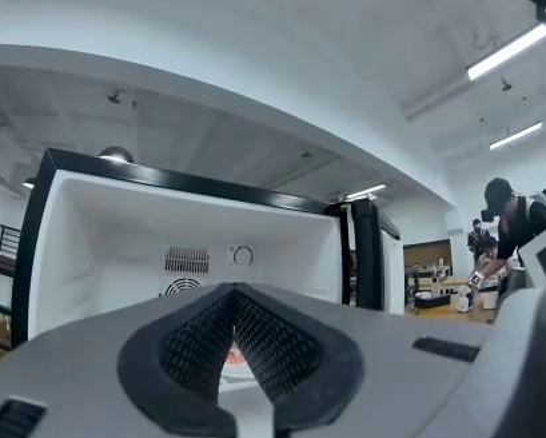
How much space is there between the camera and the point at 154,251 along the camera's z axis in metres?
0.34

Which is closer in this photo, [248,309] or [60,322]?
[248,309]

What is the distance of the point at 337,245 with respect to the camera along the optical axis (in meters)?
0.31

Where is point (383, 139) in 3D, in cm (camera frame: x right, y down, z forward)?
(135.6, -89.4, 222.7)

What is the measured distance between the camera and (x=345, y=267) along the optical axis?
1.000 feet

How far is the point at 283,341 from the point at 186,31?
171.3cm

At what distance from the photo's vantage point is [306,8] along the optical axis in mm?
1561

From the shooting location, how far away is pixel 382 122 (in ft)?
7.73

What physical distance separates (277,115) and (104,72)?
1.17m

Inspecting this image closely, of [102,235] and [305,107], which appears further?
[305,107]

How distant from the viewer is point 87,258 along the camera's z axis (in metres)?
0.23

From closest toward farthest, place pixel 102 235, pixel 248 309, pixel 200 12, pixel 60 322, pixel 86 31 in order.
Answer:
pixel 248 309, pixel 60 322, pixel 102 235, pixel 86 31, pixel 200 12

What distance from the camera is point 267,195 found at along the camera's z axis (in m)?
0.25

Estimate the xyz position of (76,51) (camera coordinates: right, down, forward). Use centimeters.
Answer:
(-103.5, -89.5, 53.3)

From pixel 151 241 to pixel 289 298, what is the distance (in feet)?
1.12

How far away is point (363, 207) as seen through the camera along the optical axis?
0.29 m

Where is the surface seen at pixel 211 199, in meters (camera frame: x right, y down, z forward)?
(-0.067, -0.020, 0.213)

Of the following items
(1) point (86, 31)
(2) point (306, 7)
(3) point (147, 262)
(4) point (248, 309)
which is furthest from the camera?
(2) point (306, 7)

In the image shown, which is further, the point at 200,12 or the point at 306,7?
the point at 306,7

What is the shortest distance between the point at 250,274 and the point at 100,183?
350mm

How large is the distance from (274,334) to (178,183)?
17.2 centimetres

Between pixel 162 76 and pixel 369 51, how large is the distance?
2.71 m

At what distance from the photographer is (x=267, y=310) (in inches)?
3.54
